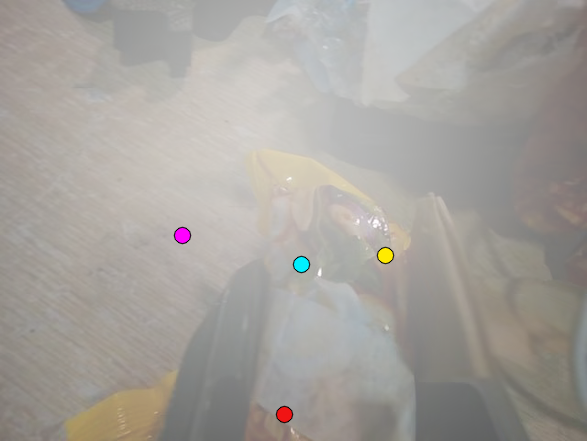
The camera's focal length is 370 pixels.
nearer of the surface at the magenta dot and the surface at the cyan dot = The surface at the cyan dot
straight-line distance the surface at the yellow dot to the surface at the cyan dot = 0.019 meters
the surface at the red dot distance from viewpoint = 0.067 meters
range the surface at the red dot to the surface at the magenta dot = 0.119 meters
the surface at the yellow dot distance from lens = 0.084 meters
